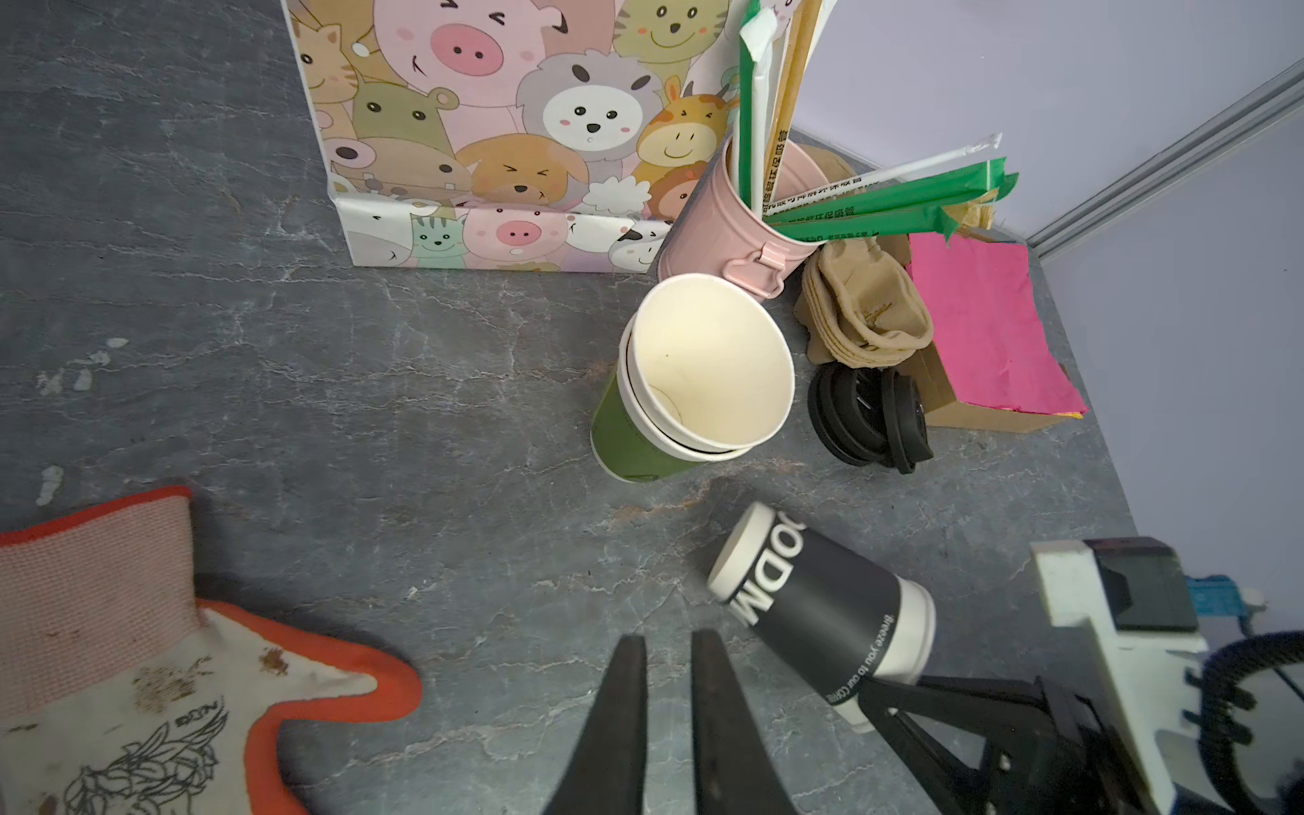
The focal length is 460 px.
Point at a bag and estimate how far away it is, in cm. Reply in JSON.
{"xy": [523, 128], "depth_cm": 22.5}
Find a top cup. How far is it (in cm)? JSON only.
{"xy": [708, 346], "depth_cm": 27.4}
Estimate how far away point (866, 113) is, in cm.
57.7
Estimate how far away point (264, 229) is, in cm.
28.0
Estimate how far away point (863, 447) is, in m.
0.385
